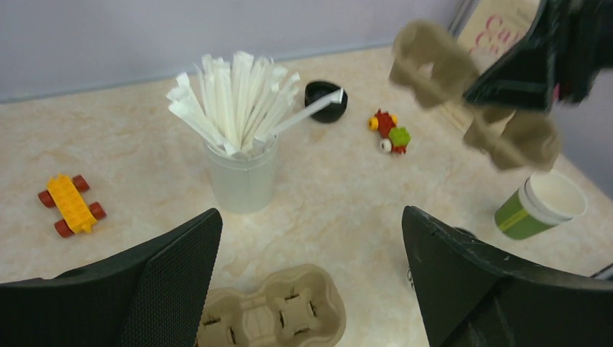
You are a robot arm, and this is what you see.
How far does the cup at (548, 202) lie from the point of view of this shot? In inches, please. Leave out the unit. 19.4
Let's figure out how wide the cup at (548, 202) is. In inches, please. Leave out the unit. 3.4
